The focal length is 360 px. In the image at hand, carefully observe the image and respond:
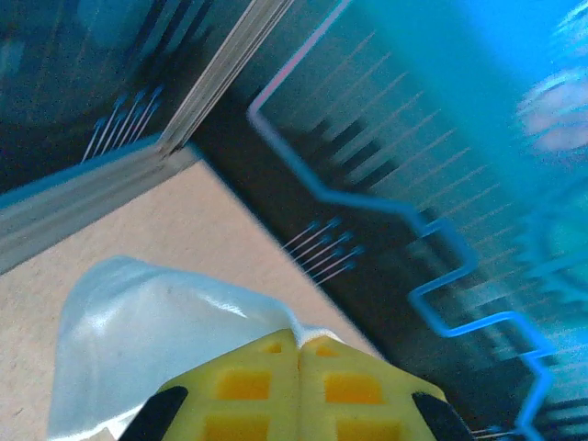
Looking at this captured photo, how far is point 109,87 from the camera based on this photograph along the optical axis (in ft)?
1.451

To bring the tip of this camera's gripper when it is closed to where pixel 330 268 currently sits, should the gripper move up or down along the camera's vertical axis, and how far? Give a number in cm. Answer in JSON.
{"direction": "down", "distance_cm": 6.8}

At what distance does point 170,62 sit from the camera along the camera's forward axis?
0.500 m

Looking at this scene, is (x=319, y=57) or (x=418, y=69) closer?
(x=418, y=69)

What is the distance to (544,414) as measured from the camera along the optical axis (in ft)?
2.352

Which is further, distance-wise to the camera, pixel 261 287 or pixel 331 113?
pixel 261 287

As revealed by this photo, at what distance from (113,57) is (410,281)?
1.977 ft

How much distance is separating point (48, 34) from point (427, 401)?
0.393 metres

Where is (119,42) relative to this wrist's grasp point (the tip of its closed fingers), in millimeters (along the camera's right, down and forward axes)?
(-191, -228, 294)

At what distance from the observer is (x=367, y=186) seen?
0.636 meters

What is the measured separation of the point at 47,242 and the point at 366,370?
1.688 feet

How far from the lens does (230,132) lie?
69.4 centimetres

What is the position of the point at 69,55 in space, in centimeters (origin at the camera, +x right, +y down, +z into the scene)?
(-22.0, -16.1, 34.6)

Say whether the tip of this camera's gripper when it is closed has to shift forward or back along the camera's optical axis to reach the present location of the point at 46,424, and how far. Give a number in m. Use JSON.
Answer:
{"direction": "forward", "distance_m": 0.277}

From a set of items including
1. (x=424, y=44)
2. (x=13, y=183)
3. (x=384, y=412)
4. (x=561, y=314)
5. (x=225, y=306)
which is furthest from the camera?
(x=561, y=314)

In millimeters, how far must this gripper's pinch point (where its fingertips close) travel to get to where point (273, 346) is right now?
14

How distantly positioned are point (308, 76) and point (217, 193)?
279 millimetres

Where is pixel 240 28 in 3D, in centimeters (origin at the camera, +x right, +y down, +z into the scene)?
(-8.4, -29.9, 55.3)

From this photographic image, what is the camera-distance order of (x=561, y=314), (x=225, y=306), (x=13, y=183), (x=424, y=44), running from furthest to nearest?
(x=561, y=314) → (x=424, y=44) → (x=13, y=183) → (x=225, y=306)

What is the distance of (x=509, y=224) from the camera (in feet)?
1.878

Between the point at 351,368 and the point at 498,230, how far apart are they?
1.988ft

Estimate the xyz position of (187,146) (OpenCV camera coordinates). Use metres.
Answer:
(-0.218, -0.151, 0.735)

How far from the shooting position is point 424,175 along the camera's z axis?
1.932ft

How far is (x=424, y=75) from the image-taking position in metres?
0.520

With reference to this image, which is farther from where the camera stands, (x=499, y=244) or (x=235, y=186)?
(x=235, y=186)

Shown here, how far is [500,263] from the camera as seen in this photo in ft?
1.994

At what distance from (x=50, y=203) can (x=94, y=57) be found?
231 mm
